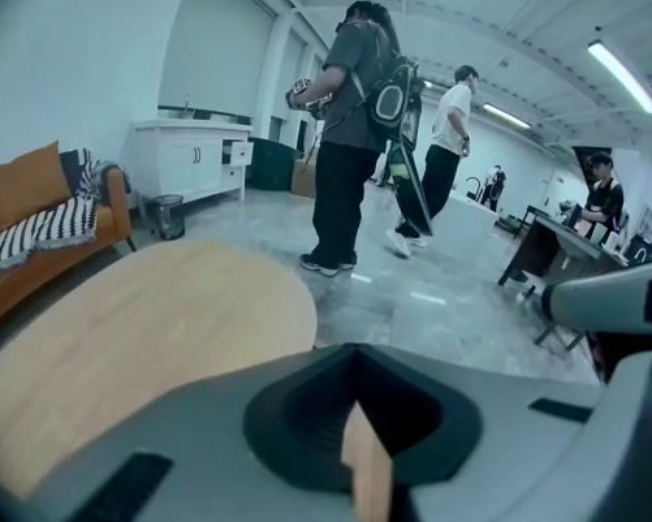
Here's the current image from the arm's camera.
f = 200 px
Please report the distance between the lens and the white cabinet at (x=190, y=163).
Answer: From the lens, the white cabinet at (x=190, y=163) is about 1.33 m away.
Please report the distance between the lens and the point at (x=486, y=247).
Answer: The distance between the camera and the point at (x=486, y=247) comes out to 2.26 m.
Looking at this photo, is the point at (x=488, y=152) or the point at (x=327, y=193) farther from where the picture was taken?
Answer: Of the point at (x=488, y=152) and the point at (x=327, y=193), the one farther from the camera is the point at (x=488, y=152).
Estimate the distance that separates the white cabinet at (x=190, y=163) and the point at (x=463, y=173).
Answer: The real-world distance between the white cabinet at (x=190, y=163) and the point at (x=463, y=173) is approximately 5.78 m.
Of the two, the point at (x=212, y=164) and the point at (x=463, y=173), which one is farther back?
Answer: In terms of distance to the camera, between the point at (x=212, y=164) and the point at (x=463, y=173) the larger belongs to the point at (x=463, y=173).
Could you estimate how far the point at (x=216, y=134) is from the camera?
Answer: The distance between the camera and the point at (x=216, y=134) comes out to 1.42 m.
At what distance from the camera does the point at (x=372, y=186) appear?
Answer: The estimated depth of the point at (x=372, y=186) from the camera is 4.36 m.
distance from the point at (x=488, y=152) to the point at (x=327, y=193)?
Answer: As the crow flies, the point at (x=488, y=152) to the point at (x=327, y=193) is 5.58 m.
